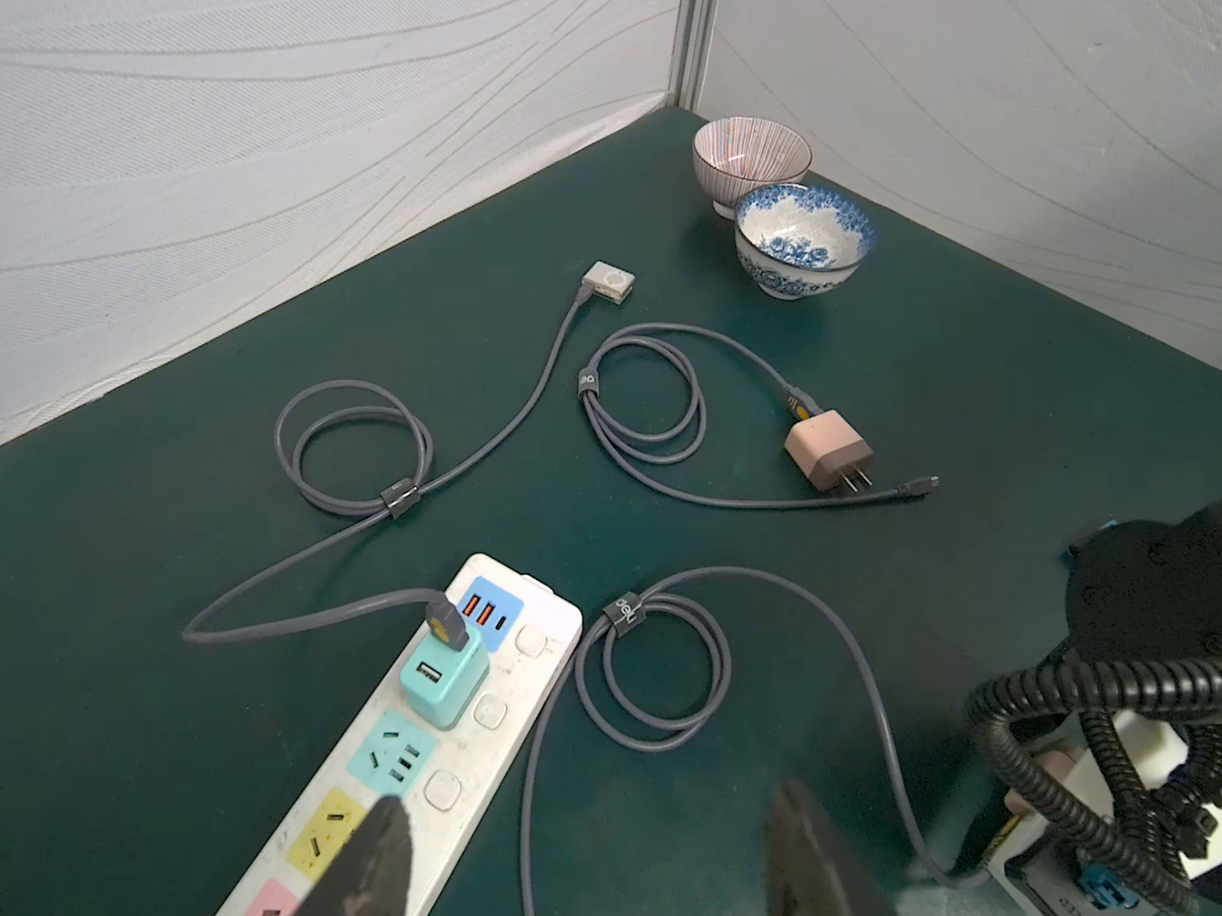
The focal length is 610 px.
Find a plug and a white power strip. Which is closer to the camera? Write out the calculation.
Plug: at (832, 455), depth ≈ 42.1 cm
White power strip: at (394, 751), depth ≈ 30.6 cm
Comparison: 30.6 < 42.1
Closer: white power strip
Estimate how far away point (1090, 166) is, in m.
0.543
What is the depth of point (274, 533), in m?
0.408
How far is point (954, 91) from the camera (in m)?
0.587
